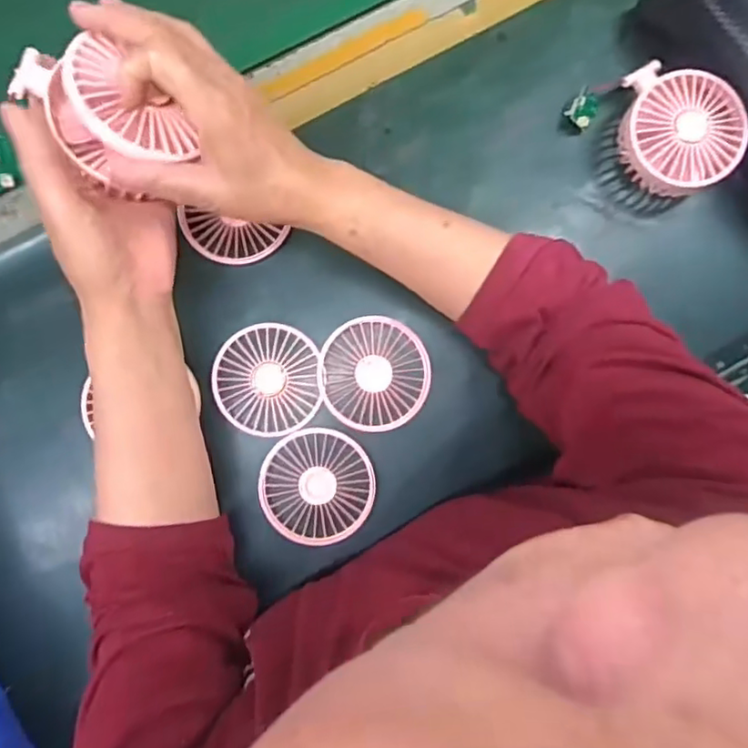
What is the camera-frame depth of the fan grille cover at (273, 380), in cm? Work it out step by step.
Edges: (266, 322), (266, 437)
Actual size across the line of sight ≈ 9.1 cm
Apparent size = 437 - 322 = 115 px
Focal length ≈ 600 px
Depth = focal length × actual size / apparent size = 600 × 9.1 / 115 = 47.5 cm
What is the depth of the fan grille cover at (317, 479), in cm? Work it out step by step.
Edges: (257, 490), (376, 490)
Actual size across the line of sight ≈ 9.4 cm
Apparent size = 376 - 257 = 119 px
Depth = focal length × actual size / apparent size = 600 × 9.4 / 119 = 47.4 cm
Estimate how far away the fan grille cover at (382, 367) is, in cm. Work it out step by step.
Edges: (376, 315), (376, 433)
Actual size across the line of sight ≈ 9.4 cm
Apparent size = 433 - 315 = 118 px
Depth = focal length × actual size / apparent size = 600 × 9.4 / 118 = 47.8 cm
